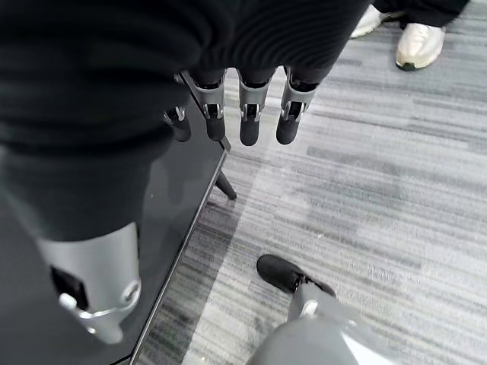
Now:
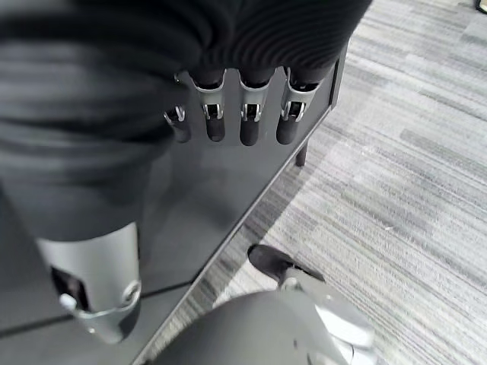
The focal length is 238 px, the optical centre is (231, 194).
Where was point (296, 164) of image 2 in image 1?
[230, 198]
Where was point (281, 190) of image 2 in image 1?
[223, 226]
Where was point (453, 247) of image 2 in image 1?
[377, 237]
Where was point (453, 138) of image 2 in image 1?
[349, 144]
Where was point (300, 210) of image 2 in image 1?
[243, 240]
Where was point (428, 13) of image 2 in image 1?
hidden
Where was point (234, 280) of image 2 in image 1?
[196, 332]
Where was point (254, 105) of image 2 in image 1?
on the gripper
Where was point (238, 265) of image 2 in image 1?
[198, 313]
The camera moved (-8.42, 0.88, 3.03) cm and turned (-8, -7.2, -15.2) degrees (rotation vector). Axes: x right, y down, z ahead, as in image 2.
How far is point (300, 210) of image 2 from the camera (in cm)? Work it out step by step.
In image 1: (243, 240)
Lens distortion: small
Corrected for the turn = (243, 240) rotated by (8, 7.2, 15.2) degrees = (264, 212)
Parallax in x = 264 − 300 = -36 px
Pixels from centre = 264 − 231 = 33 px
Depth = (focal length × move right − pixels from centre × move ahead) / parallax = (238 × (-8.42) − 33 × 3.03) / (-36) = (-2003.96 − 99.99) / (-36) = -2103.95 / (-36) = 58.4 cm
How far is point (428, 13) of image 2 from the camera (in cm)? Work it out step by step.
In image 1: hidden, so can't triangulate
Depth ≈ 62.9 cm
